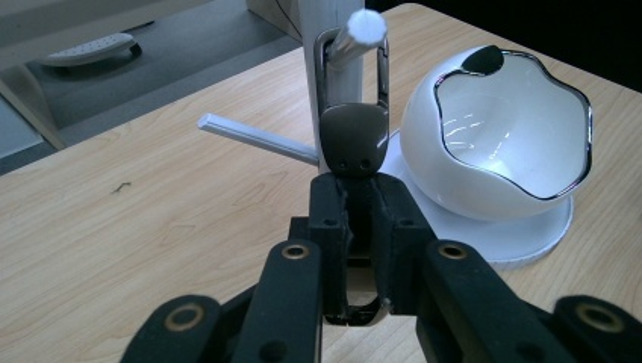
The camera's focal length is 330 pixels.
What is the depth value of the spot at pixel [76, 345], in cm? Number only.
23.3

What is the depth value of the spot at pixel [509, 130], in cm? Number only.
28.2

What is the depth value of the dark metal carabiner at pixel [352, 127], in cm? Number only.
10.3

What is the depth value of the spot at pixel [597, 189], in cm? Number only.
29.3

What is the depth value of the spot at pixel [218, 247], in cm? Number only.
27.7

What is the depth value of the spot at pixel [339, 159], in cm? Number only.
10.9

